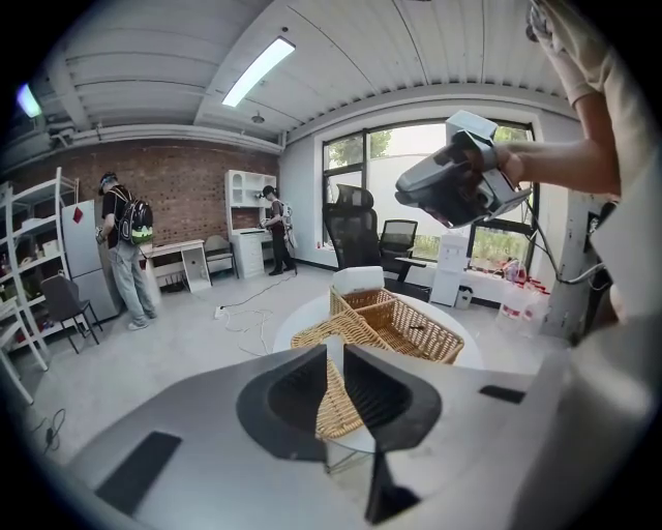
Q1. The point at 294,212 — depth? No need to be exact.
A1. Approximately 11 ft

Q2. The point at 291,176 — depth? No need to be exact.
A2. Approximately 10 ft

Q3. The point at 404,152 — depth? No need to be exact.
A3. Approximately 7 ft

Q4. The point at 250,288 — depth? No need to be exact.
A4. Approximately 7 ft

